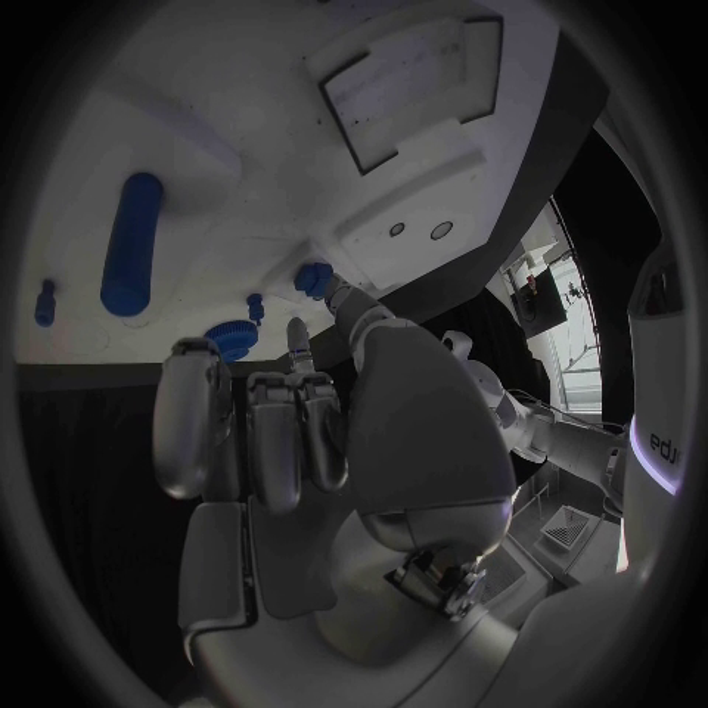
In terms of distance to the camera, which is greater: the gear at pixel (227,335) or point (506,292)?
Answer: Point (506,292)
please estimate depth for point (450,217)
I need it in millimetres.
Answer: 139 millimetres
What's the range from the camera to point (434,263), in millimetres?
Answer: 221 millimetres
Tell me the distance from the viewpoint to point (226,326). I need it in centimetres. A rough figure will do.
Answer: 17 centimetres
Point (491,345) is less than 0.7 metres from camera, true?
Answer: No
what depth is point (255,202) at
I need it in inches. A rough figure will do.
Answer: 3 inches
